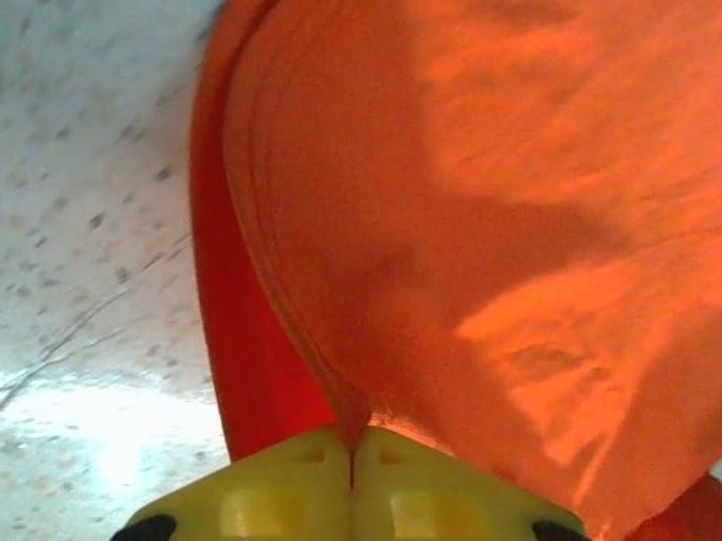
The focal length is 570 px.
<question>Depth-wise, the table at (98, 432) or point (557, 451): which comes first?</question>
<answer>table at (98, 432)</answer>
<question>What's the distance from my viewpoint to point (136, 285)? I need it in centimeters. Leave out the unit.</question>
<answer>14.0</answer>
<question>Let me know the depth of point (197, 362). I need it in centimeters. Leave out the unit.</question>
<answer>15.8</answer>
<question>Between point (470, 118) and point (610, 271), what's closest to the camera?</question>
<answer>point (470, 118)</answer>
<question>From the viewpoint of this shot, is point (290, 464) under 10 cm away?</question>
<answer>Yes</answer>
